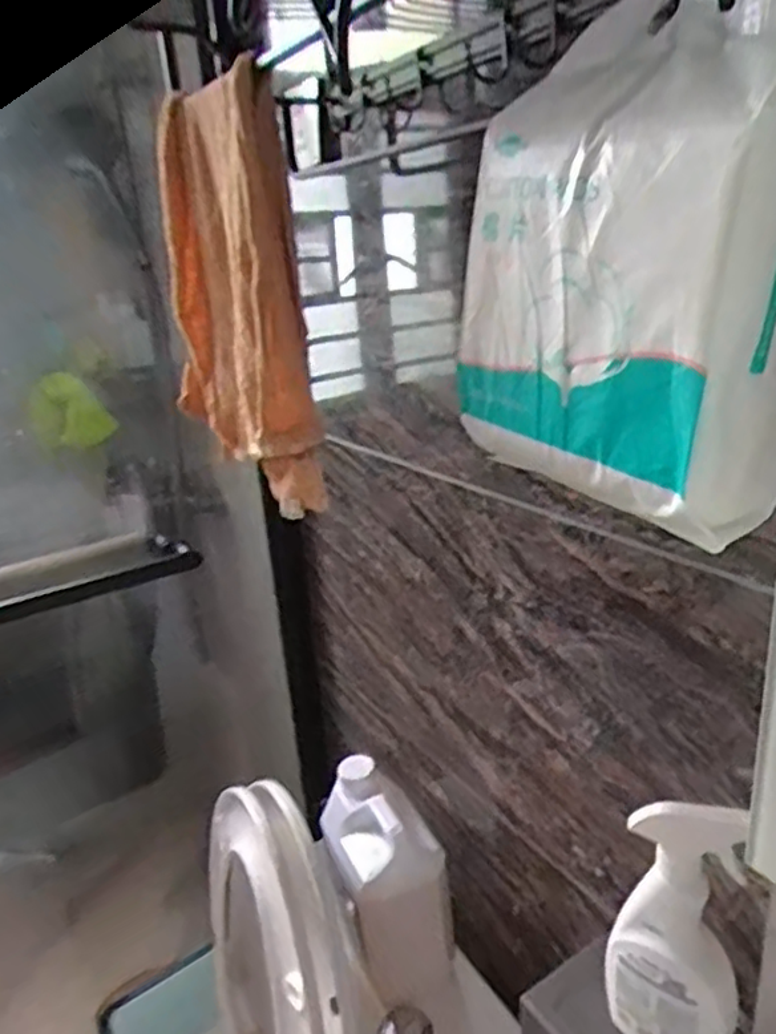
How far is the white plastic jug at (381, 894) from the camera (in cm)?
86.8
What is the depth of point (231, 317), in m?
0.640
